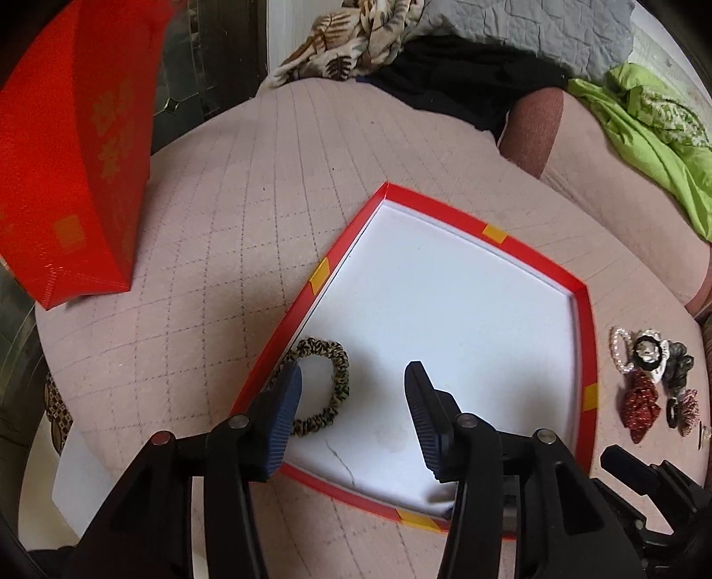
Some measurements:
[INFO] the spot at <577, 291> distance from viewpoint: 9 inches
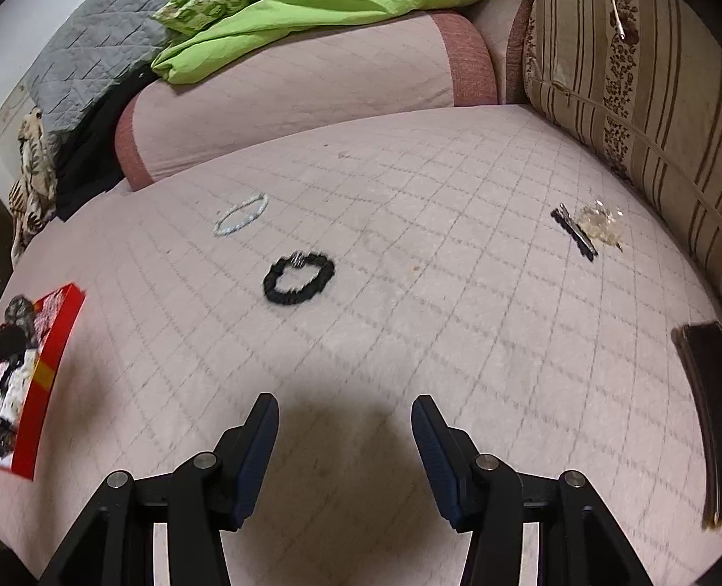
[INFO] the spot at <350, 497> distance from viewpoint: 5 inches
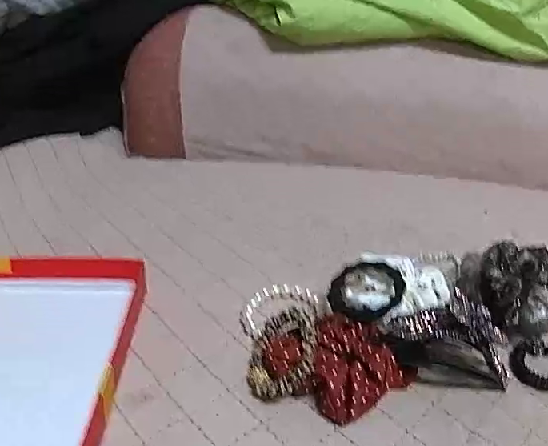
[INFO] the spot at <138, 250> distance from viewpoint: 18 inches
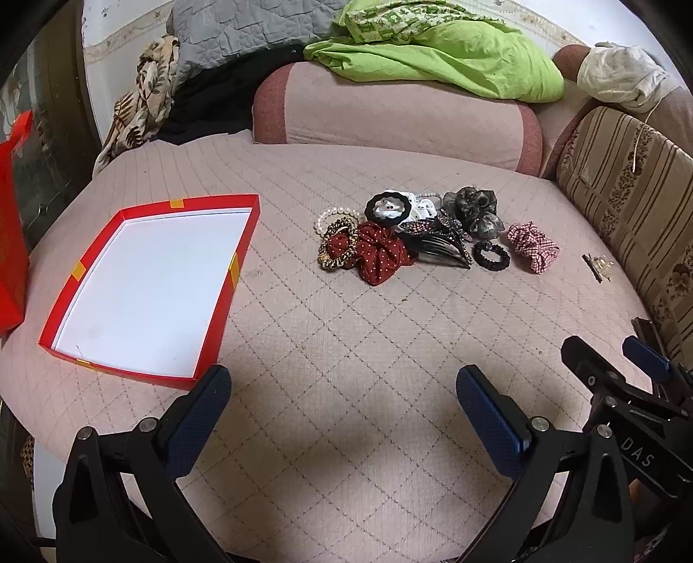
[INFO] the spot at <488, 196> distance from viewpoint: 13 inches
